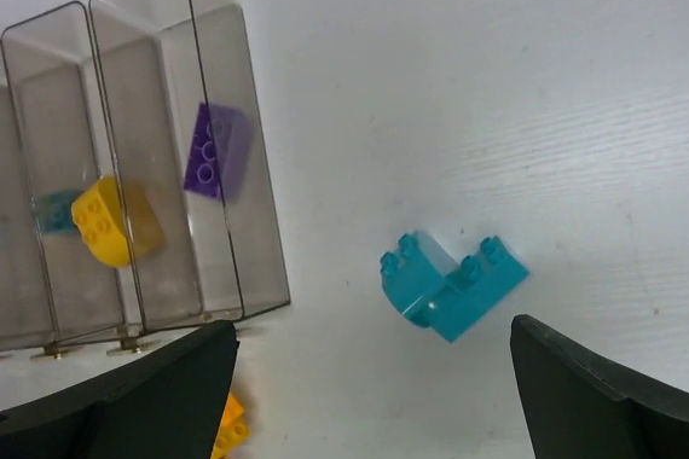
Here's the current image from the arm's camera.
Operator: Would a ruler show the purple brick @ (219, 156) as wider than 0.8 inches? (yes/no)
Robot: yes
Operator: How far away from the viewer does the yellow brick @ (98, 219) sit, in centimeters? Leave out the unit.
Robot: 34.1
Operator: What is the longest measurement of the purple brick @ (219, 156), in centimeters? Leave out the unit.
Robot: 6.2
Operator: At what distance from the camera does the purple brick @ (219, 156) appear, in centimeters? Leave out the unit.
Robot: 32.6
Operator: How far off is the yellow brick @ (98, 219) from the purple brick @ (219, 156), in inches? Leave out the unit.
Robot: 4.1
